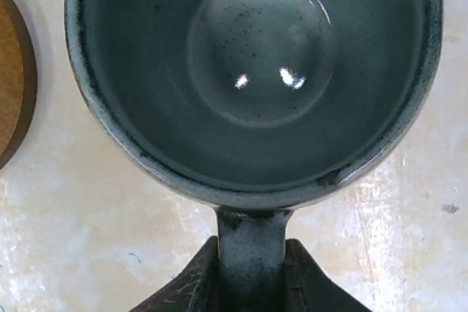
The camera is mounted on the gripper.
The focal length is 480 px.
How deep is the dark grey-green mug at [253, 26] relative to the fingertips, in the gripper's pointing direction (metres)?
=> 0.033 meters ahead.
